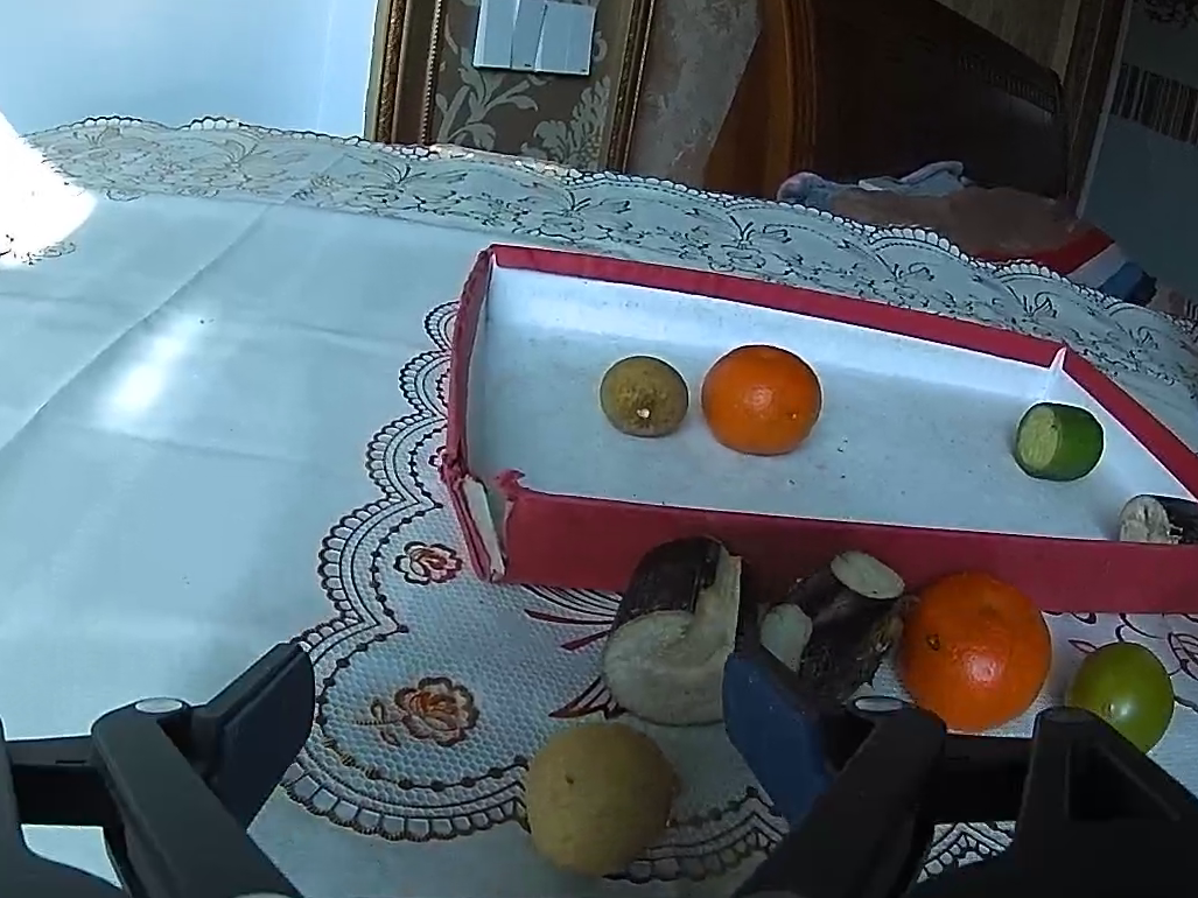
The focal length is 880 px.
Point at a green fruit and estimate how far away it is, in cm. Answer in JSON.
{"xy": [1122, 681], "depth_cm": 18.6}
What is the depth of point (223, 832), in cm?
7.1
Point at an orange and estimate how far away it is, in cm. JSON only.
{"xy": [759, 397], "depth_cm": 29.5}
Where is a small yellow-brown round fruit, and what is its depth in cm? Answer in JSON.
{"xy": [643, 392], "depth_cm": 29.5}
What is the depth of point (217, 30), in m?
0.774
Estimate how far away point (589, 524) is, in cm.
20.9
